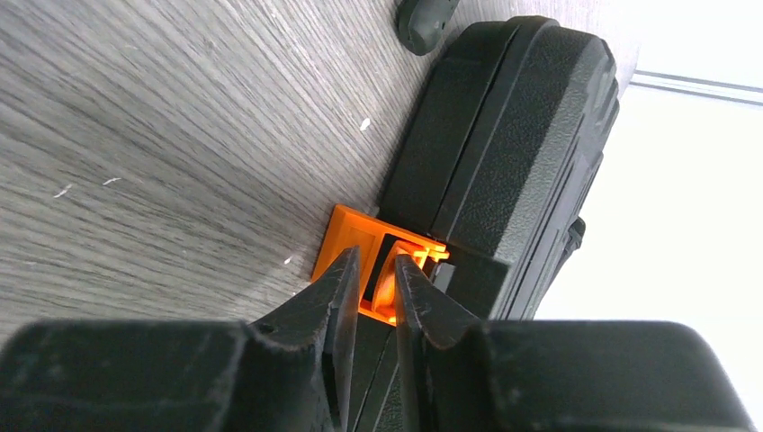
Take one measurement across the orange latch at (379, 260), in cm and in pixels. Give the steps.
Physical size ≈ 3.6 cm
Edge pixels: (360, 312), (393, 226)
Size in pixels = √((393 - 360)² + (312 - 226)²) = 92 px
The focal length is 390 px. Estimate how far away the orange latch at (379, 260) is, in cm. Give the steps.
Depth = focal length × physical size / size in pixels = 390 × 3.6 / 92 = 15.3 cm
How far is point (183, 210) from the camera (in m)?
0.109
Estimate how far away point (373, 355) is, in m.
0.175
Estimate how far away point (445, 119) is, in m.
0.165
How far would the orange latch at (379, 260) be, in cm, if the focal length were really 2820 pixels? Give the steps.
Depth = focal length × physical size / size in pixels = 2820 × 3.6 / 92 = 110.3 cm
